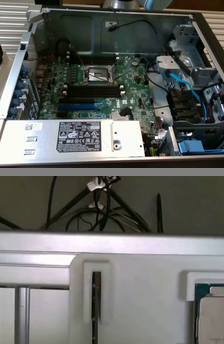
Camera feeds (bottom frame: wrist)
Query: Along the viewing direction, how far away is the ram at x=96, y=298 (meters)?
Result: 0.176 m
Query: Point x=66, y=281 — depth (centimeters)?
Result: 18.5 cm
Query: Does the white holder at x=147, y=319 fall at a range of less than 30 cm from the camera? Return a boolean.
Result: True
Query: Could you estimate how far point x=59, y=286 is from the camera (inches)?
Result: 7.3 in
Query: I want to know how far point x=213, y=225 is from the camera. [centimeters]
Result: 106.0 cm
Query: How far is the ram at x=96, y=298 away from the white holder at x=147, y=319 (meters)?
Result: 0.037 m
